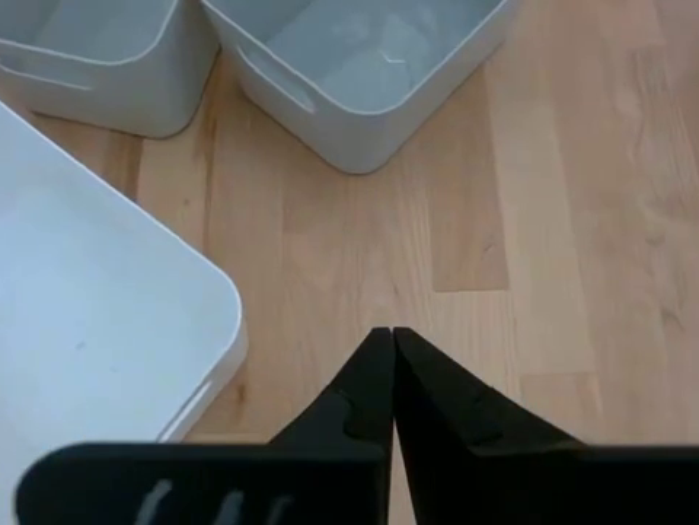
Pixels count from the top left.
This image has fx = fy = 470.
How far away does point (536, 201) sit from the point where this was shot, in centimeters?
30.6
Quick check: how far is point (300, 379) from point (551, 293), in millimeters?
159
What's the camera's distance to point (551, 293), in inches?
11.4
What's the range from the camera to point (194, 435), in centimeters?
25.8
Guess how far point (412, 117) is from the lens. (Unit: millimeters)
265
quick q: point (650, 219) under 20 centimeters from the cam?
Nope.
